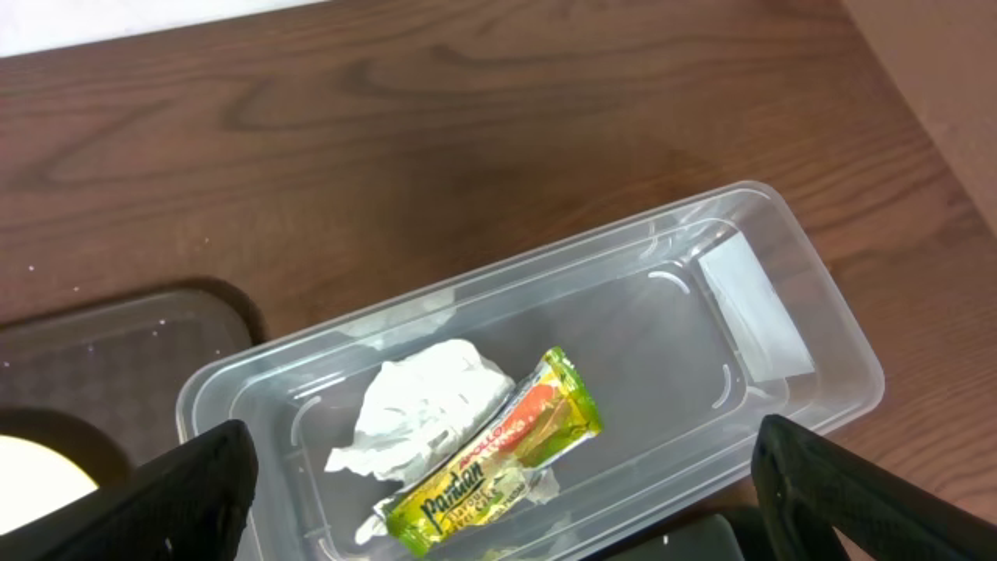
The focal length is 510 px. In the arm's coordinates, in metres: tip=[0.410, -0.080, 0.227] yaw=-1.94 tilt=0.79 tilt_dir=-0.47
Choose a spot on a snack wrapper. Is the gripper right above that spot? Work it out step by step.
Snack wrapper: pixel (546, 421)
Going straight down, the gripper lands at: (459, 464)
Offset right in the image ≈ 0.047 m
Offset up in the image ≈ 0.022 m
Image right, in the arm's axes = (cos(yaw), sin(yaw)) = (cos(-1.94), sin(-1.94)) = (-0.361, -0.933)
Image up, in the arm's axes = (-sin(yaw), cos(yaw)) = (0.933, -0.361)
Move = offset right * image right + offset up * image up = 0.047 * (-0.361, -0.933) + 0.022 * (0.933, -0.361) = (0.004, -0.052) m
New position = tip + move = (0.410, -0.080) + (0.004, -0.052) = (0.414, -0.132) m
Length of the move = sqrt(0.004^2 + (-0.052)^2) = 0.052 m
Lined up (within 0.02 m)? 0.052 >= 0.02, so no
